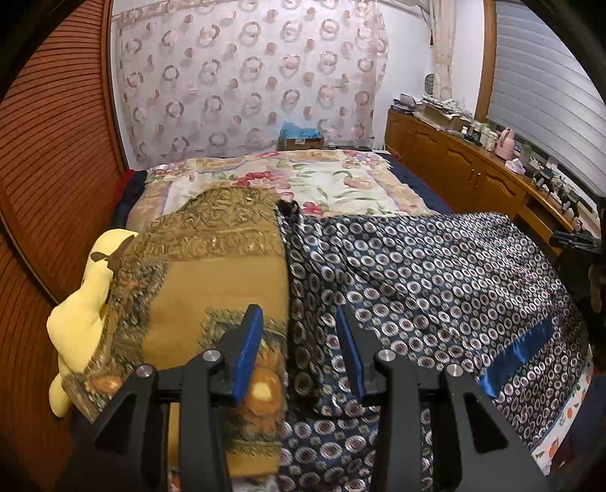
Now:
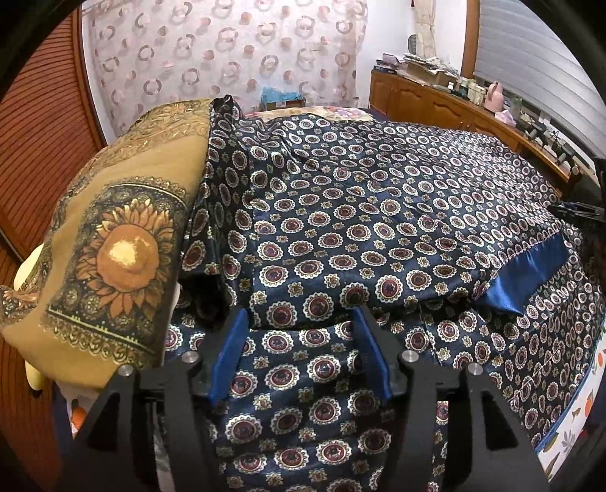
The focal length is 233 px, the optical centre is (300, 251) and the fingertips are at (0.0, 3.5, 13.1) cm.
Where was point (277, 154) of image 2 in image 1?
[340, 271]
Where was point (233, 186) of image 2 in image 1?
[313, 309]
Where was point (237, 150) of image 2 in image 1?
[312, 273]
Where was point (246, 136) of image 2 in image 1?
[313, 251]
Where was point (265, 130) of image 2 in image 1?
[322, 233]
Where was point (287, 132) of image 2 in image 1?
[342, 239]
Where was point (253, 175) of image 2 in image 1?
[323, 294]
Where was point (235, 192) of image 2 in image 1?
[314, 313]
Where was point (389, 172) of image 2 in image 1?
[421, 284]
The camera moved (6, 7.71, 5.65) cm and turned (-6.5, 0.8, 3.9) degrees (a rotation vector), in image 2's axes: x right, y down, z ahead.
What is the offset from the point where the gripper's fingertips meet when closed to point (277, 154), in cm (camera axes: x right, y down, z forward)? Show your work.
Same point in image 1: (340, 271)
Lens distortion: too large to triangulate
Depth by eye: about 19.2 cm
Right of the camera: about -2.0 cm
Down from the camera: about -8.5 cm
Offset = (right, down, depth) - fingertips = (-2.0, -8.5, 19.2) - (0.0, 3.5, 13.1) = (-2.0, -12.0, 6.1) cm
Is that point where the fingertips would close? no
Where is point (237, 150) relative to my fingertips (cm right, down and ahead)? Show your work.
Same point in image 1: (312, 273)
Lens distortion: too large to triangulate
Depth by eye: about 16.5 cm
Right of the camera: about -4.9 cm
Down from the camera: about -7.9 cm
Offset = (right, down, depth) - fingertips = (-4.9, -7.9, 16.5) - (0.0, 3.5, 13.1) = (-4.9, -11.4, 3.4) cm
Is that point where the fingertips would close? no
